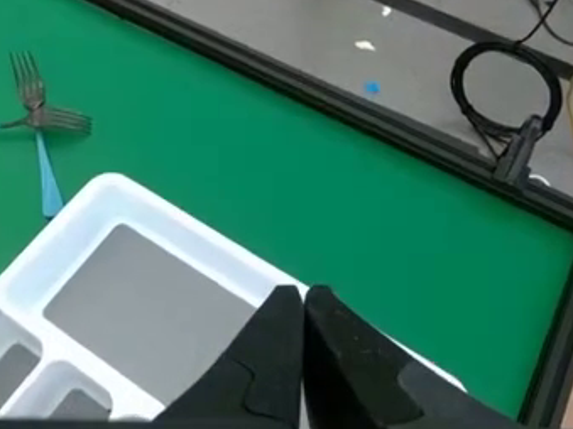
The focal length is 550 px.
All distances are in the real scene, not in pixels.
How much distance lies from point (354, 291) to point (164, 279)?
0.145m

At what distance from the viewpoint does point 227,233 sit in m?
0.439

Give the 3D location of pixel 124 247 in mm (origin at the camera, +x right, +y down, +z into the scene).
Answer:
(-128, 26, 422)

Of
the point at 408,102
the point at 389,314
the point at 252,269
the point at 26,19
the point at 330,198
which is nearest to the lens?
the point at 252,269

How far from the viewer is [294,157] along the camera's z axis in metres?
0.478

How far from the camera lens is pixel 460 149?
47.3 cm

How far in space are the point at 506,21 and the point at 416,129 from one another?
1.496m

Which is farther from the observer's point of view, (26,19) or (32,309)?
(26,19)

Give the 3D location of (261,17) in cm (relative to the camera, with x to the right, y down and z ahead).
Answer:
(-8.2, -61.5, 170.0)

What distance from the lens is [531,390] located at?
39.5 cm

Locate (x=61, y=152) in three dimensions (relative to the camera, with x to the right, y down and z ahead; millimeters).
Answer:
(-196, -54, 463)

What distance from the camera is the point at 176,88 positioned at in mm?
505

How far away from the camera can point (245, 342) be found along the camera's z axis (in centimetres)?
7.8

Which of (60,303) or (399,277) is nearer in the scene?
(60,303)

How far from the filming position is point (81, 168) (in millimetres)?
457

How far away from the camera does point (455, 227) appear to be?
18.00 inches

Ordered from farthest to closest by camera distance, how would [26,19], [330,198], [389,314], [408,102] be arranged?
1. [408,102]
2. [26,19]
3. [330,198]
4. [389,314]

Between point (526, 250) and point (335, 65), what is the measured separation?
50.05 inches

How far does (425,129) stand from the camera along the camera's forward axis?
48.2 centimetres

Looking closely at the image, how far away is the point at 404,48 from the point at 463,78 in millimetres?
204

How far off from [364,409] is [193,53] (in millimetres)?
505

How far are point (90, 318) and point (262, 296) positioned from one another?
12.8 cm

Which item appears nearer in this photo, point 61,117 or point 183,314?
point 183,314
